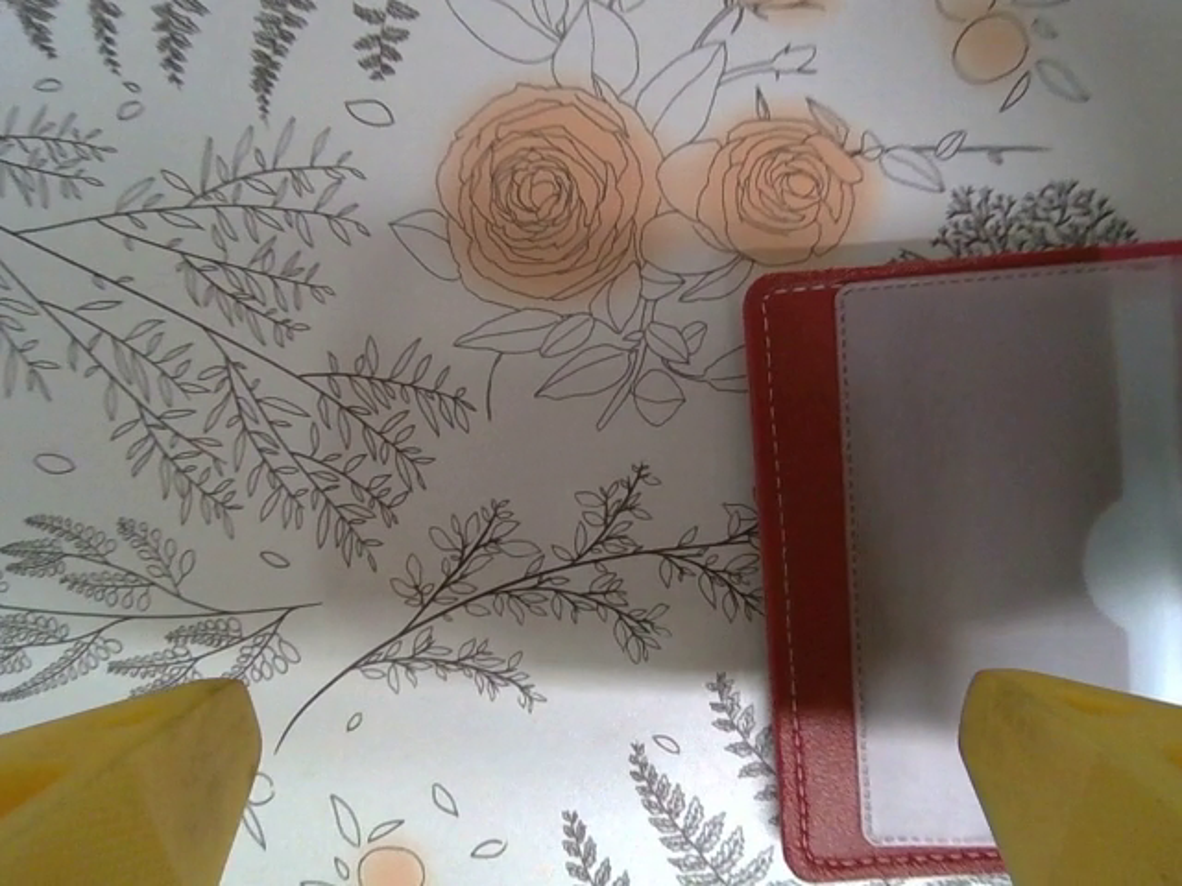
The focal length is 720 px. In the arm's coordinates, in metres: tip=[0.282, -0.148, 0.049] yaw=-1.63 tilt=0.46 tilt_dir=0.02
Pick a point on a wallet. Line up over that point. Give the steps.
Wallet: at (970, 488)
Where the gripper would land: (618, 635)
Offset right in the picture: about 0.060 m
Offset up in the picture: about 0.027 m
Picture right, in the arm's axes = (cos(yaw), sin(yaw)) = (cos(-1.63), sin(-1.63)) = (-0.059, -0.998)
Picture up, in the arm's axes = (-sin(yaw), cos(yaw)) = (0.998, -0.059)
Move = offset right * picture right + offset up * picture up = 0.060 * (-0.059, -0.998) + 0.027 * (0.998, -0.059) = (0.023, -0.061) m
Goal = tip + move = (0.282, -0.148) + (0.023, -0.061) = (0.305, -0.209) m
Length of the move = sqrt(0.023^2 + (-0.061)^2) = 0.065 m
Lined up already (within 0.02 m)? 0.065 >= 0.02, so no
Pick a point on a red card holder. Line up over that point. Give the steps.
Red card holder: at (789, 312)
Where the gripper would land: (618, 635)
Offset right in the picture: about 0.030 m
Offset up in the picture: about 0.057 m
Picture right, in the arm's axes = (cos(yaw), sin(yaw)) = (cos(-1.63), sin(-1.63)) = (-0.059, -0.998)
Picture up, in the arm's axes = (-sin(yaw), cos(yaw)) = (0.998, -0.059)
Move = offset right * picture right + offset up * picture up = 0.030 * (-0.059, -0.998) + 0.057 * (0.998, -0.059) = (0.055, -0.033) m
Goal = tip + move = (0.282, -0.148) + (0.055, -0.033) = (0.337, -0.181) m
Length of the move = sqrt(0.055^2 + (-0.033)^2) = 0.064 m
Lined up already (within 0.02 m)? 0.064 >= 0.02, so no
